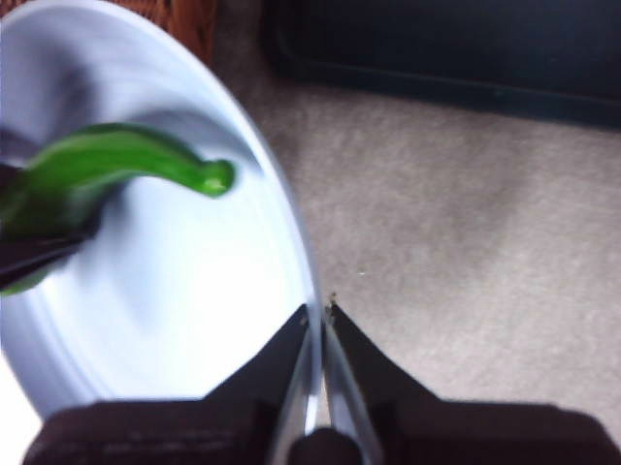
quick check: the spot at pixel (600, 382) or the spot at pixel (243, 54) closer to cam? spot at pixel (600, 382)
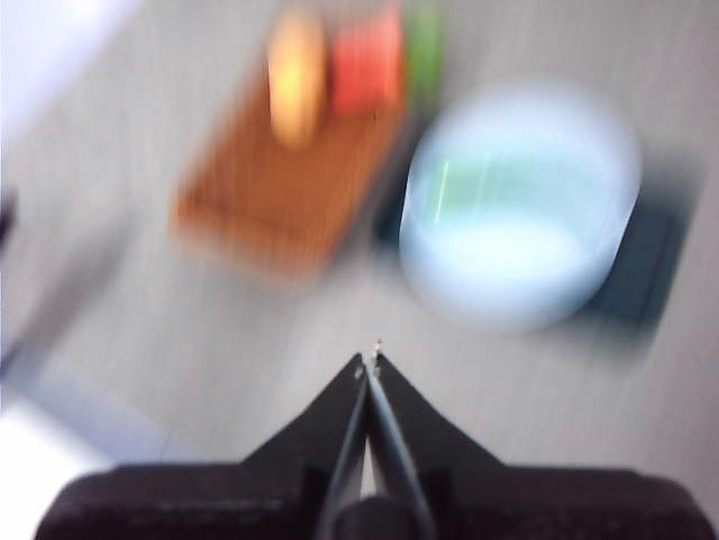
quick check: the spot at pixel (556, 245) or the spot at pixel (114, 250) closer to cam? spot at pixel (556, 245)
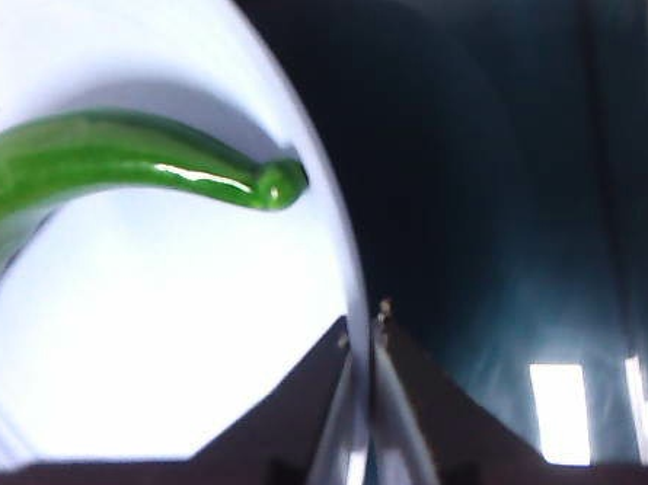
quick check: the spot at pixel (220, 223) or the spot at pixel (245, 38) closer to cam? spot at pixel (245, 38)
